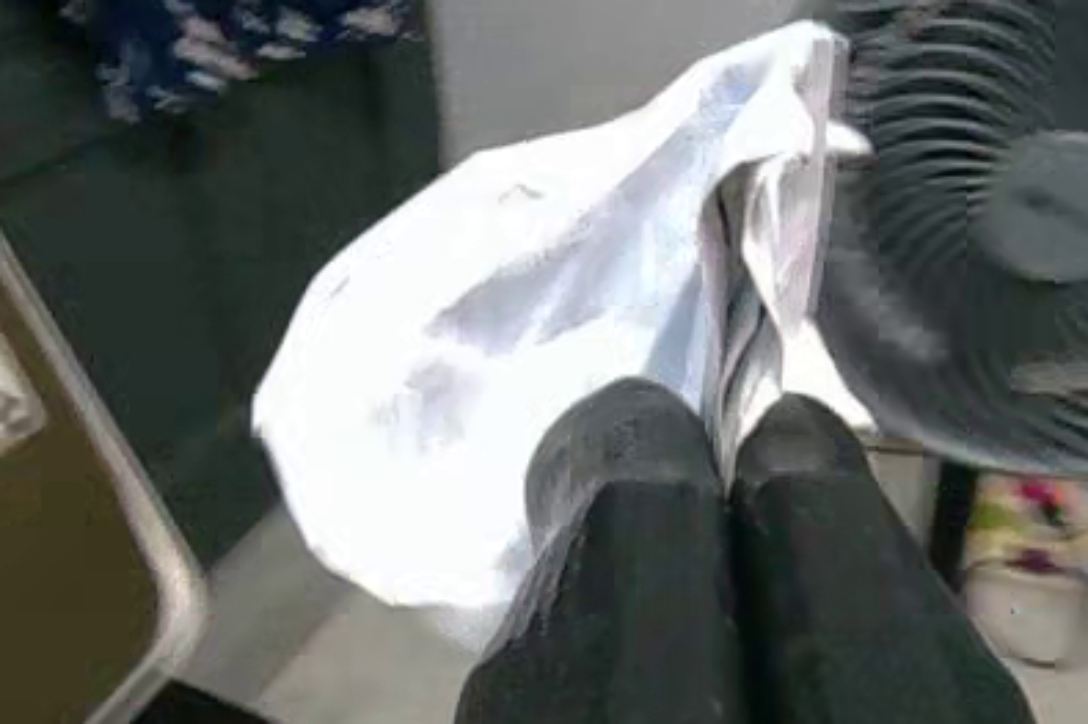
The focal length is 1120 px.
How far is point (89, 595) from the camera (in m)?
0.42
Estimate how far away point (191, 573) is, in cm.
47.1
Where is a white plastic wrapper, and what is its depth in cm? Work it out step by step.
Location: (643, 243)
Endpoints: (289, 504), (826, 200)
Apparent size = √((826 − 289)² + (504 − 200)²) = 617 px
Real size ≈ 6.3 cm
Distance from the camera = focal length × real size / apparent size = 1120 × 6.3 / 617 = 11.4 cm
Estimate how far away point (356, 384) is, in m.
0.12
